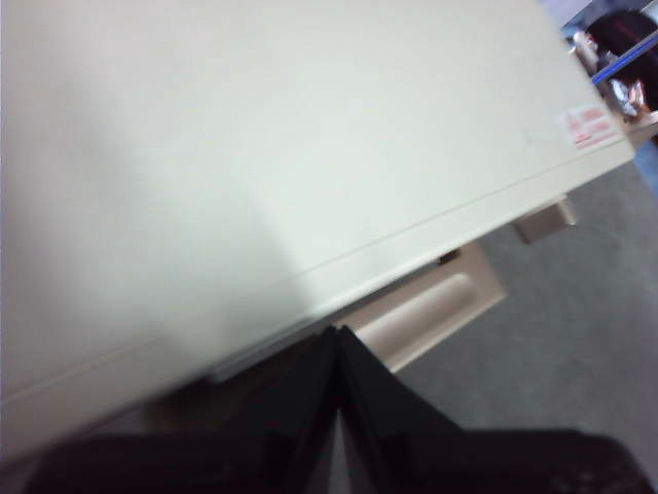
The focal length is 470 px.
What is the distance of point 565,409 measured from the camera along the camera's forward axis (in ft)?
1.528

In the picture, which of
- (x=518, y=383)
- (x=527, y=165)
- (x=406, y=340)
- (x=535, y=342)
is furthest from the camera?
(x=535, y=342)

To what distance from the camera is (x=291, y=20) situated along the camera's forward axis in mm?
165

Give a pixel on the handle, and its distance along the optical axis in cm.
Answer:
[436, 314], 17.0 cm

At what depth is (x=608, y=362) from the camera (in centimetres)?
52.8

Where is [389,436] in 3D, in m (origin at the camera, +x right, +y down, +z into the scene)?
(0.008, 0.029, 0.072)

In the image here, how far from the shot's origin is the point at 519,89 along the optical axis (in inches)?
8.45

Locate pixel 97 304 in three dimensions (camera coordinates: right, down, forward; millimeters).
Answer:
(-57, 13, 111)

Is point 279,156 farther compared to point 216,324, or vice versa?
point 279,156

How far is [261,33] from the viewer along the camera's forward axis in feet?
0.514

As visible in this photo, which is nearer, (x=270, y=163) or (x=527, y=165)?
(x=270, y=163)

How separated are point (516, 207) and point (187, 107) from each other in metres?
0.129

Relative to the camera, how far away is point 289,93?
0.154 m

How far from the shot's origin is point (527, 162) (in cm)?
20.1

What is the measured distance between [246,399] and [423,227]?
0.083 meters

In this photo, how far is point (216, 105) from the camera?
14.0cm

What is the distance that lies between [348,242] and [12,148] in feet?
0.297

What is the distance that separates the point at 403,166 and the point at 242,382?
0.306ft
